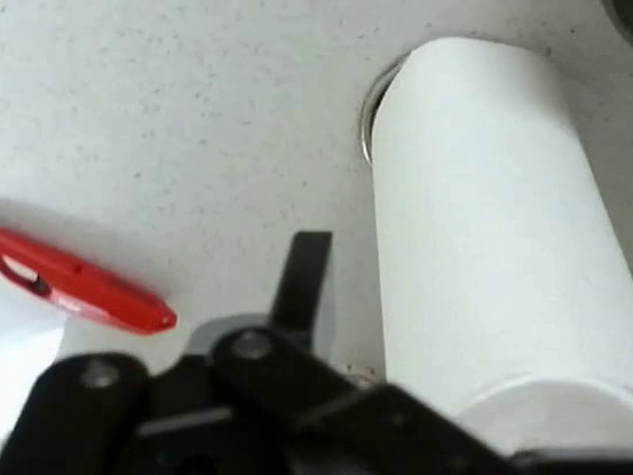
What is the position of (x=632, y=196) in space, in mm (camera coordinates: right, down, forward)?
(246, -32, 632)

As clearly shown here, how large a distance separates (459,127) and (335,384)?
37.7cm

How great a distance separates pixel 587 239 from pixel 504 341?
0.088 metres

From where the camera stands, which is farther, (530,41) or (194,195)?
(194,195)

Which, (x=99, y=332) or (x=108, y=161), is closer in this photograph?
(x=108, y=161)

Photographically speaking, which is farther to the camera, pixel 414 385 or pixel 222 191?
pixel 222 191

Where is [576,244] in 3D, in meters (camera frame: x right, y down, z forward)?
(0.125, 0.003, 0.394)

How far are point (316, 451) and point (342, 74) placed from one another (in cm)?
49.0

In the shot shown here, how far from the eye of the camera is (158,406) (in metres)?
0.115

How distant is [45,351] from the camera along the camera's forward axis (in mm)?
732

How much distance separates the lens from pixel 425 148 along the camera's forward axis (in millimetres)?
473

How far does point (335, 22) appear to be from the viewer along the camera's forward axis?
0.541 meters

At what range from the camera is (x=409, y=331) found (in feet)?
1.314

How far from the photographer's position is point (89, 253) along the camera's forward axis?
666 millimetres

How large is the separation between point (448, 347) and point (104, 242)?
1.203 ft

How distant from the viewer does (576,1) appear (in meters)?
0.531

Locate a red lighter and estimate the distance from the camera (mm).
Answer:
[80,282], 650 mm

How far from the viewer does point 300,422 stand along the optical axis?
9.7 cm
